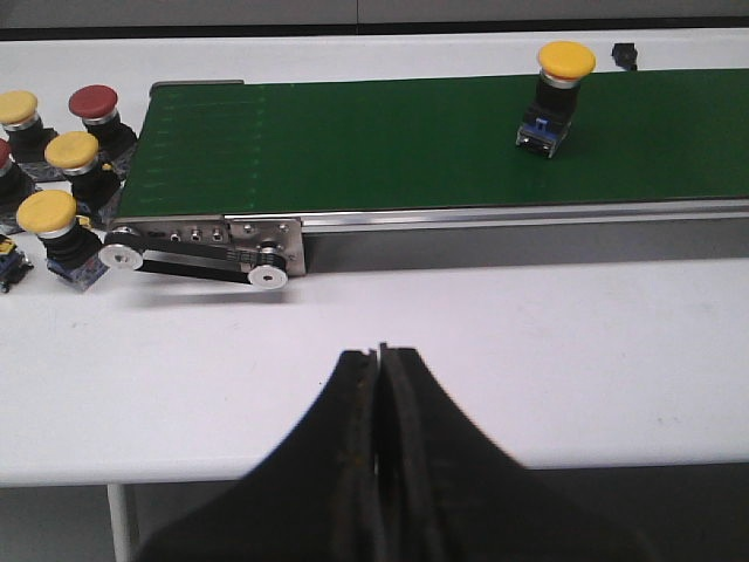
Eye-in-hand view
Reading the image from right to left, which do you come to first, the yellow button at [565, 59] or the red button at [91, 102]?
=> the yellow button
Turn the picture a quarter turn counterclockwise: would the yellow button at [565, 59] be below or above the red button at [91, 102]?
=> above
